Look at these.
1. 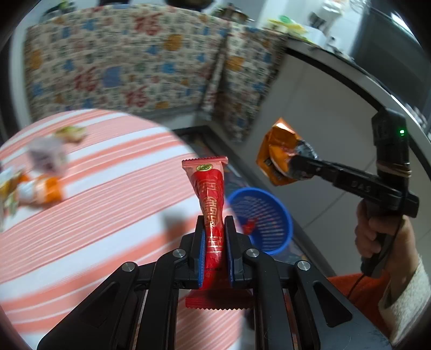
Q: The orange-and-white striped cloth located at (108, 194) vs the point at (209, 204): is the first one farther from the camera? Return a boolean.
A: True
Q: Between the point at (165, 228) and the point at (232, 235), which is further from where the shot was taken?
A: The point at (165, 228)
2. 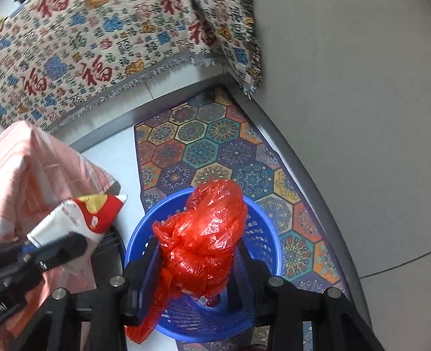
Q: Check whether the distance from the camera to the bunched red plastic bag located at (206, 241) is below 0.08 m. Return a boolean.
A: False
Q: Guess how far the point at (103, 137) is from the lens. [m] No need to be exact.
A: 0.86 m
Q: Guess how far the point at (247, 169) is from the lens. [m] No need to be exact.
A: 0.63 m
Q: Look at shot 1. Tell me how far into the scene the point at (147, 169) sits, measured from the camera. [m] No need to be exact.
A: 0.26 m
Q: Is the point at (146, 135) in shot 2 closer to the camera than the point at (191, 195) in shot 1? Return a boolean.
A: False
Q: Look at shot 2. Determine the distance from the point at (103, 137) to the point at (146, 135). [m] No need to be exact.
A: 0.24 m
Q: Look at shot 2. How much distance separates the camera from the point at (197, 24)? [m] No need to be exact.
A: 0.54 m
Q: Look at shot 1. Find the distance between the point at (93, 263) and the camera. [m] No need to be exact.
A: 0.14 m
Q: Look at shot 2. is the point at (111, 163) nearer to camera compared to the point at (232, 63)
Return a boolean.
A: False
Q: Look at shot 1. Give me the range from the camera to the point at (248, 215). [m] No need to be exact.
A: 0.65 m
